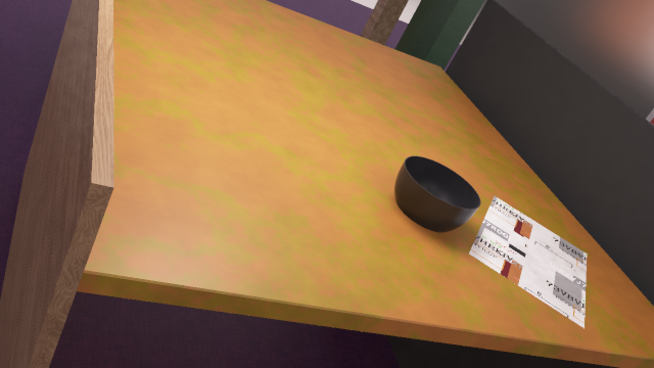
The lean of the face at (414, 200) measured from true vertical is 10°.
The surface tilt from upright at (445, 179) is 6°.
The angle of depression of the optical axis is 26°.
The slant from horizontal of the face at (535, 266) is 0°.
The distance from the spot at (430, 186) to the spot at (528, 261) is 8 inches.
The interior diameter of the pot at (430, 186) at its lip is 6 inches.
